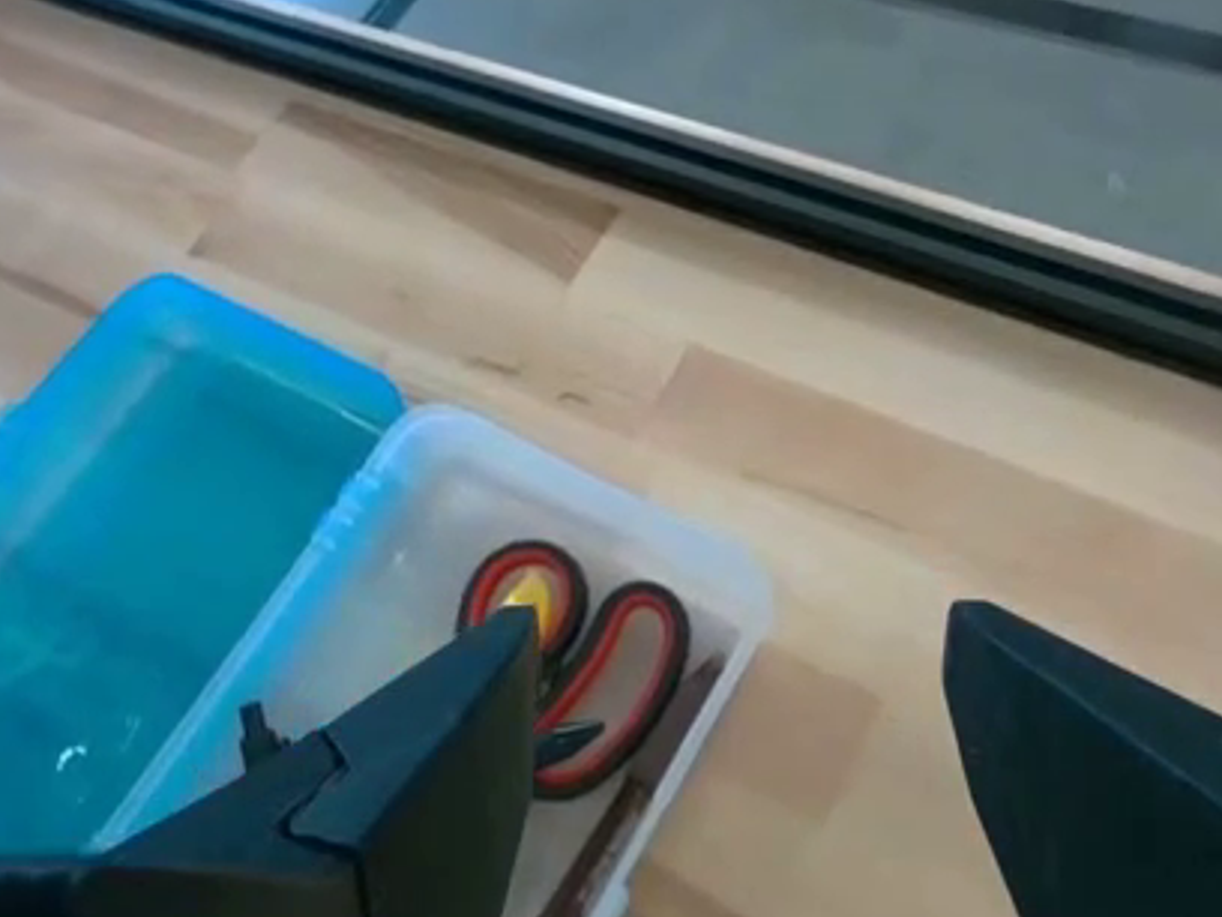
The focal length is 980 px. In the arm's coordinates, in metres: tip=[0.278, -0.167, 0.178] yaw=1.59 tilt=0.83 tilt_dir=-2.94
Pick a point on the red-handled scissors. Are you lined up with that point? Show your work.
Red-handled scissors: pixel (588, 747)
Going straight down, the gripper lands at: (837, 845)
Offset right in the picture ≈ -0.070 m
Offset up in the picture ≈ 0.026 m
Picture right, in the arm's axes = (cos(yaw), sin(yaw)) = (cos(1.59), sin(1.59)) = (-0.019, 1.000)
Picture up, in the arm's axes = (-sin(yaw), cos(yaw)) = (-1.000, -0.019)
Move = offset right × picture right + offset up × picture up = -0.070 × (-0.019, 1.000) + 0.026 × (-1.000, -0.019) = (-0.025, -0.070) m
Goal = tip + move = (0.278, -0.167) + (-0.025, -0.070) = (0.253, -0.237) m
Length of the move = √((-0.025)² + (-0.070)²) = 0.074 m
Lined up (within 0.02 m)? 0.074 ≥ 0.02, so no
